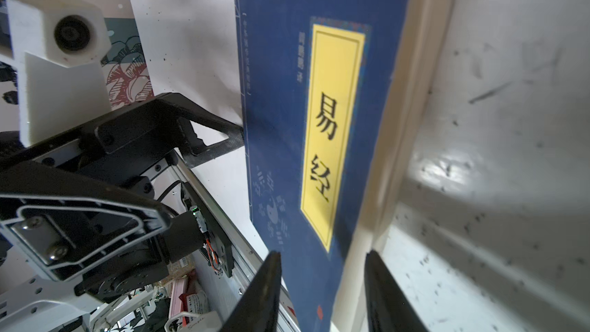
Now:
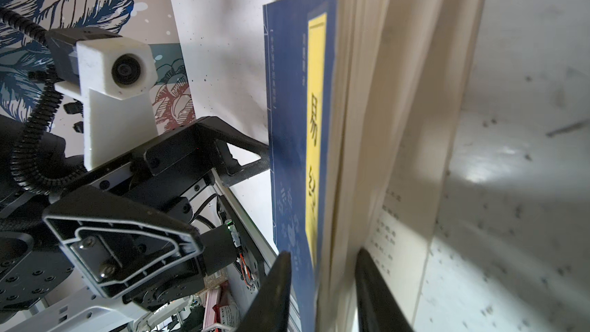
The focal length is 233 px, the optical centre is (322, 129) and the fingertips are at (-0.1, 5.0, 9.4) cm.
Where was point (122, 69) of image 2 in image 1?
[68, 32]
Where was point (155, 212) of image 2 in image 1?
[114, 188]
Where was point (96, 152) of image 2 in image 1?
[35, 126]
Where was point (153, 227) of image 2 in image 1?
[113, 204]
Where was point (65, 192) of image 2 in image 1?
out of view
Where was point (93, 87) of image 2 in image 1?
[30, 50]
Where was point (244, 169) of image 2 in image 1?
[210, 149]
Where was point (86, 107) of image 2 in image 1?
[21, 74]
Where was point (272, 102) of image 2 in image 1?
[247, 87]
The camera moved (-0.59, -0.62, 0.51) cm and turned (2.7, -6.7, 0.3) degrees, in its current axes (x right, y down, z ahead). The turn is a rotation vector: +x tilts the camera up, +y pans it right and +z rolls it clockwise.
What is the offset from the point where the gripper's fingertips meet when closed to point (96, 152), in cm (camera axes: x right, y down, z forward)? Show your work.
Same point in image 1: (35, 126)
Lens distortion: small, but non-square pixels can throw off triangulation
Estimated depth ≈ 15.9 cm
Right of the camera = (x − centre x) × depth / focal length = (96 − 322) × 15.9 / 233 = -15.4 cm
Down from the camera = (y − centre y) × depth / focal length = (152 − 129) × 15.9 / 233 = 1.6 cm
From the fingertips = (right, down, depth) − fingertips = (-15.4, 1.6, 15.9) − (-0.1, 5.0, 9.4) = (-15.3, -3.4, 6.5) cm
Between the fingers? no
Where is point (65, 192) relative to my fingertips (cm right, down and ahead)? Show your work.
Same point in image 1: out of view, so can't triangulate
Estimated depth ≈ 14.5 cm
Right of the camera ≈ -16.1 cm
Down from the camera ≈ 3.7 cm
From the fingertips = (right, down, depth) − fingertips = (-16.1, 3.7, 14.5) − (-0.1, 5.0, 9.4) = (-16.0, -1.3, 5.1) cm
Between the fingers? no
